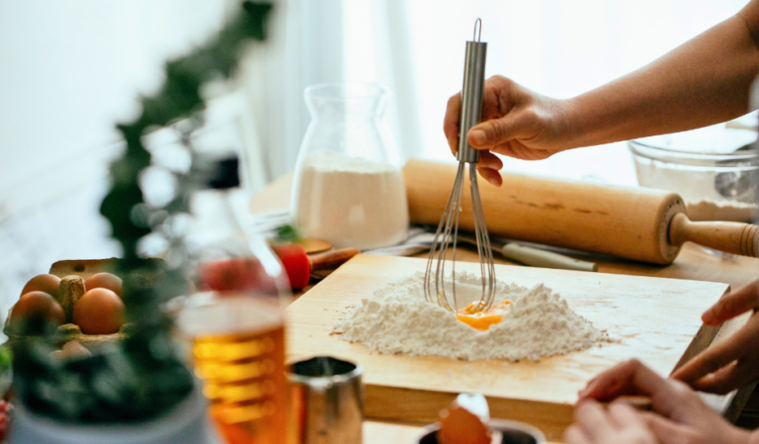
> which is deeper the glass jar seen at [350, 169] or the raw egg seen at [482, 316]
the glass jar
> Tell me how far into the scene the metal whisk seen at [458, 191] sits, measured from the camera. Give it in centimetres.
108.8 centimetres
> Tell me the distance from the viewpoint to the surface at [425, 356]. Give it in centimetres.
95.7 centimetres
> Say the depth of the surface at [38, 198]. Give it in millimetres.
1727 millimetres
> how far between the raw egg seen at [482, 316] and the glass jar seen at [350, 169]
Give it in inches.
13.9 inches
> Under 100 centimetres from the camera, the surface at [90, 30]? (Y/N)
N
